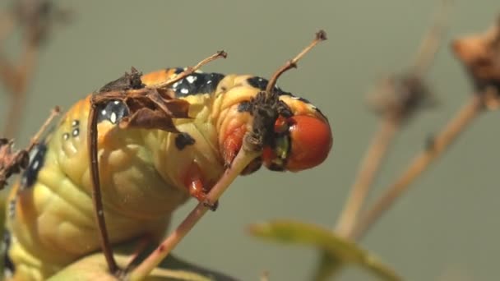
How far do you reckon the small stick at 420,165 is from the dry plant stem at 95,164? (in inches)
2.9
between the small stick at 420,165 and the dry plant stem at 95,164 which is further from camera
small stick
